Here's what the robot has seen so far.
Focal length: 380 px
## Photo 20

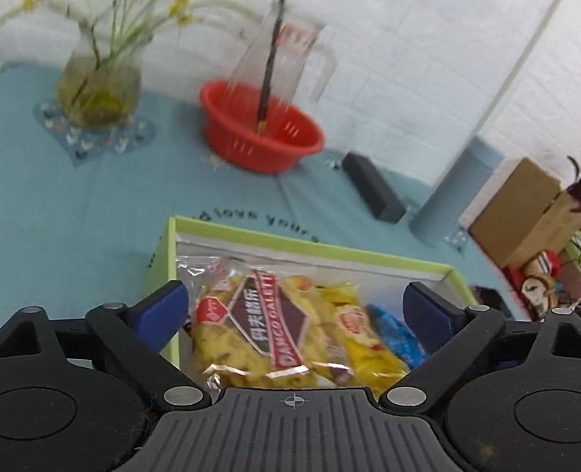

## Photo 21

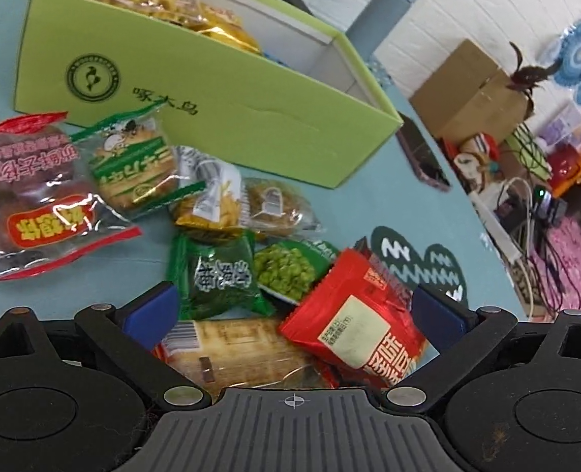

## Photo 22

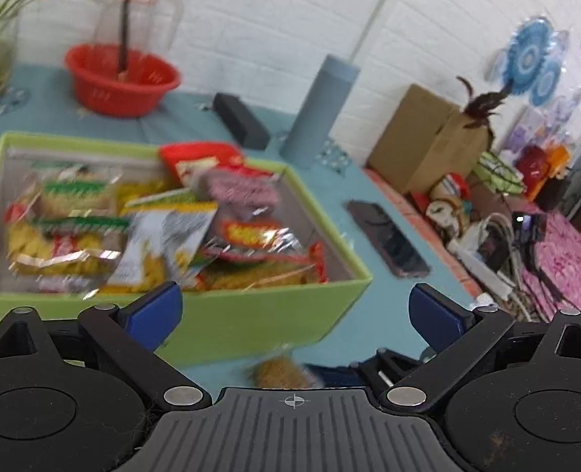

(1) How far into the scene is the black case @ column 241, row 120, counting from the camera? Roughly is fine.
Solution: About 59 cm from the camera.
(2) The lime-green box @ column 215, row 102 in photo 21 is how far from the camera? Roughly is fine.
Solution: That's 23 cm.
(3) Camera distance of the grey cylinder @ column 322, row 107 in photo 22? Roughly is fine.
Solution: About 56 cm from the camera.
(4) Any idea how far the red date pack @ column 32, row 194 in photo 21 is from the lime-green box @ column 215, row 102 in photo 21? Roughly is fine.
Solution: Around 13 cm.
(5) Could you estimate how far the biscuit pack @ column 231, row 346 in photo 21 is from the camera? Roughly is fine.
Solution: Looks like 18 cm.
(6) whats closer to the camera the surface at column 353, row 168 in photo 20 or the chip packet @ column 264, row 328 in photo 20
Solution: The chip packet @ column 264, row 328 in photo 20 is nearer the lens.
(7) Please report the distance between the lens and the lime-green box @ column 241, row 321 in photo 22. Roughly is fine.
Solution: 25 cm.
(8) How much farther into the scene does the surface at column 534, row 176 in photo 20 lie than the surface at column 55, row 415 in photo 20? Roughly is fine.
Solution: Around 73 cm, I think.
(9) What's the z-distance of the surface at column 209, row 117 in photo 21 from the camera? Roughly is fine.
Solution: Its depth is about 24 cm.
